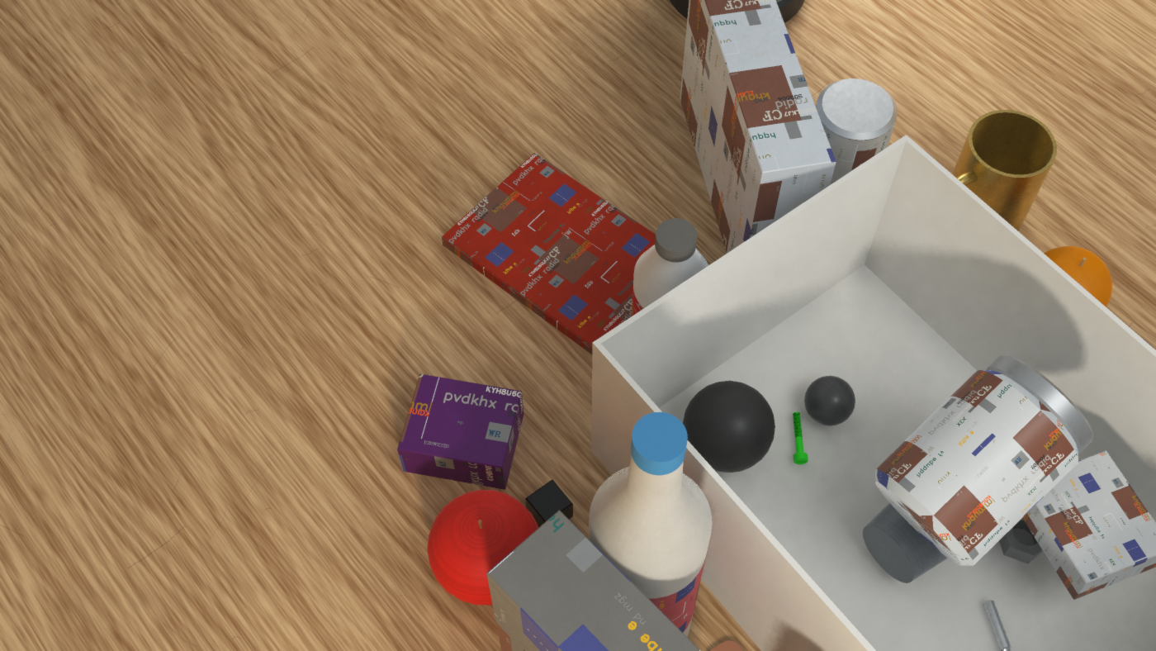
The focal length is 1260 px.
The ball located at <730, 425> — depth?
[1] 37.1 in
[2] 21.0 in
[1] 37.1 in
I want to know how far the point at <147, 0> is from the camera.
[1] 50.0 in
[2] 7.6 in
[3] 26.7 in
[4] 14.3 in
[1] 50.0 in
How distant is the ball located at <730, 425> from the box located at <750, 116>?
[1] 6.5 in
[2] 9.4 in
[2] 9.4 in
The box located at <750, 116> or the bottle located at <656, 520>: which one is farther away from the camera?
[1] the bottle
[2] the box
[2] the box
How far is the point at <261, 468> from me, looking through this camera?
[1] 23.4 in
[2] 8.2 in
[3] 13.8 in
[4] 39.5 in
[4] 39.5 in
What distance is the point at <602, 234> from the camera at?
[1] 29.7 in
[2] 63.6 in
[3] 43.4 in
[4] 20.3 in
[3] 43.4 in
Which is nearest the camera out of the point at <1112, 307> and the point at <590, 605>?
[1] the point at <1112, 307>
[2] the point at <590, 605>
[2] the point at <590, 605>
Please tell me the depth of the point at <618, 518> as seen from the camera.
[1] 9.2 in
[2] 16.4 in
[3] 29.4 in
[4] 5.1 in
[3] 29.4 in
